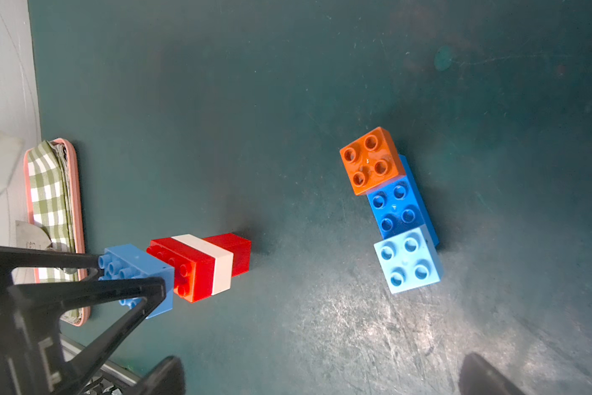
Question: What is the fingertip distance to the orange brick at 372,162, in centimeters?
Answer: 12.8 cm

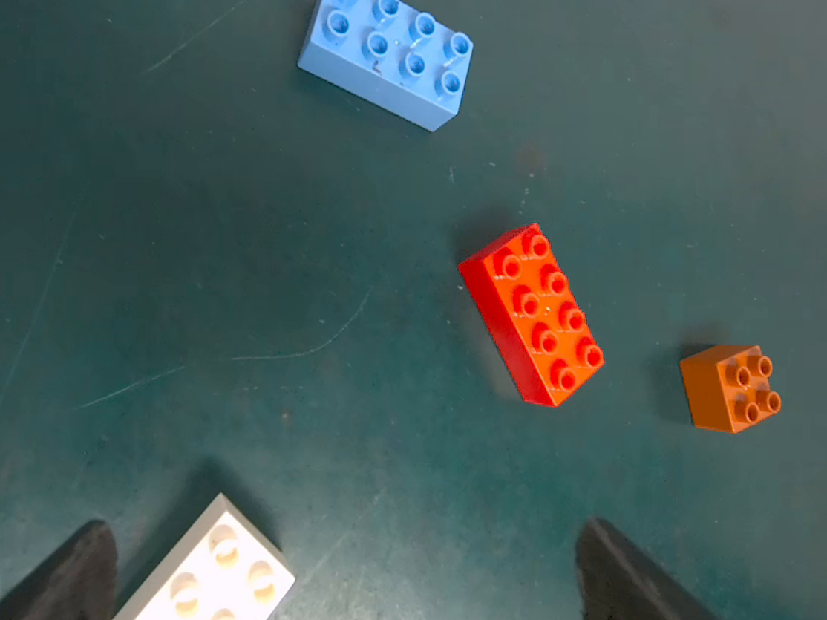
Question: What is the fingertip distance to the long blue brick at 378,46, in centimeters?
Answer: 16.0 cm

